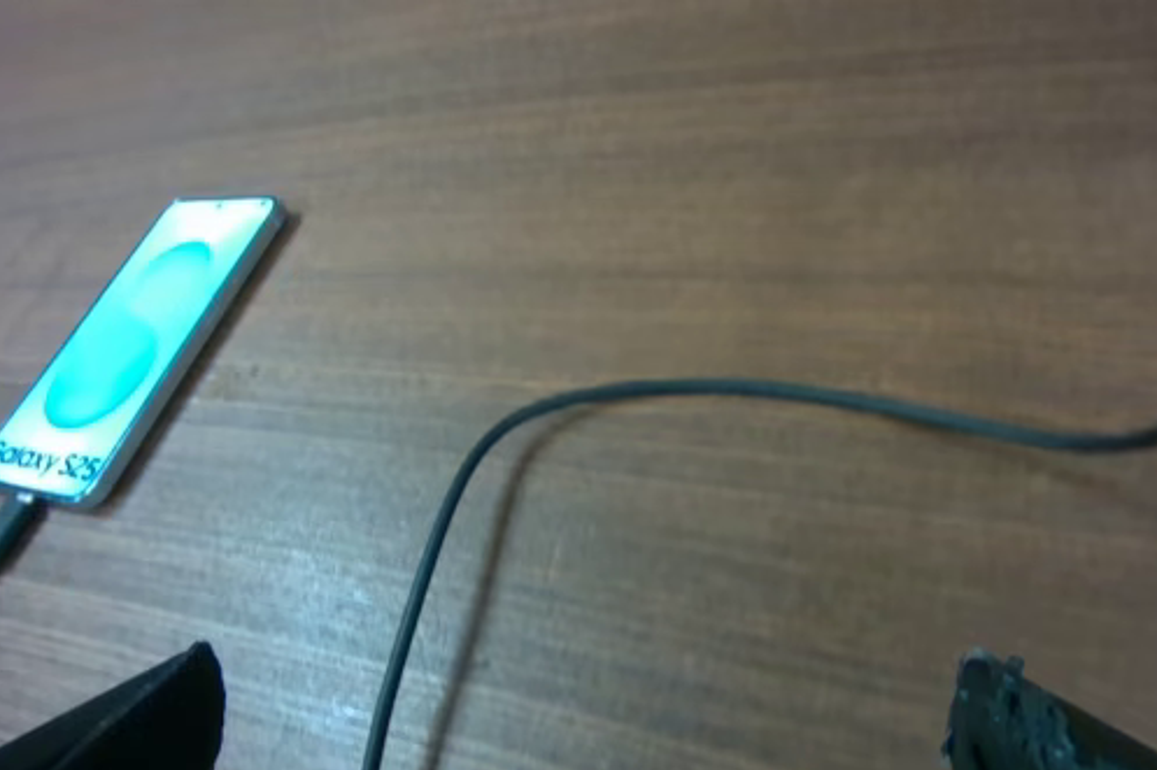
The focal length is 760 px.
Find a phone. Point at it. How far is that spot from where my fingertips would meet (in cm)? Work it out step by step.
Where the fingertips would meet: pixel (587, 694), depth ≈ 9.5 cm
Phone: pixel (66, 443), depth ≈ 26.8 cm
Ahead = object depth - fingertip depth = 26.8 - 9.5 = 17.3 cm
Right of the fingertips ≈ -18.7 cm
Down from the fingertips ≈ -2.5 cm
Distance = √(ahead² + right² + down²) = √(17.3² + (-18.7)² + (-2.5)²) = 25.6 cm
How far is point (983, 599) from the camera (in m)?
0.169
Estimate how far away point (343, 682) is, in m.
0.199
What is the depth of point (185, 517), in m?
0.245
